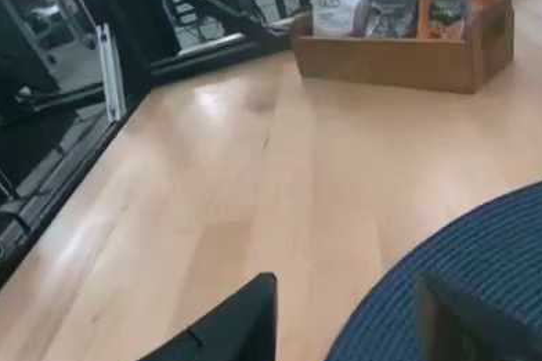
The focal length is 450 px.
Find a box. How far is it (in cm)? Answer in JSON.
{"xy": [438, 65], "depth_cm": 42.0}
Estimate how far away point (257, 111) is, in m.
0.528
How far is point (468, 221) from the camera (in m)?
0.287
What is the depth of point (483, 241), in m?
0.271
